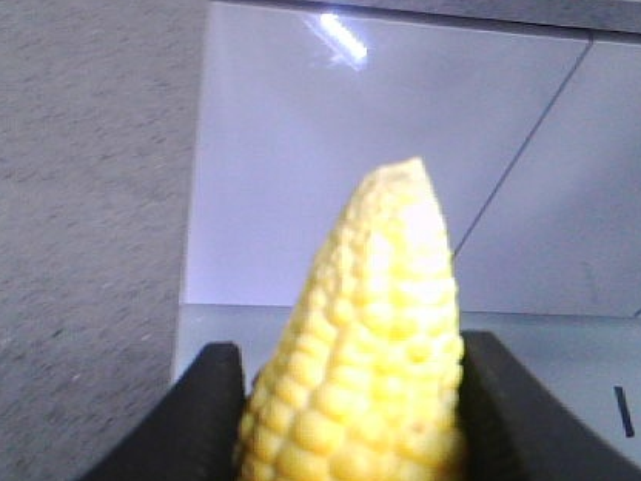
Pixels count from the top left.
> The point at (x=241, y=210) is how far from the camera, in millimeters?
1036 mm.
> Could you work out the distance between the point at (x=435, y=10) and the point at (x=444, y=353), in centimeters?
66.5 cm.
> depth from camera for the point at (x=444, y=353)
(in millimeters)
106 mm.
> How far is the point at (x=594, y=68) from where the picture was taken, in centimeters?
80.9 cm.
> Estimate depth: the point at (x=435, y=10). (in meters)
0.720 m.
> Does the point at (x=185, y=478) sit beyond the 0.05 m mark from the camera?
Yes.
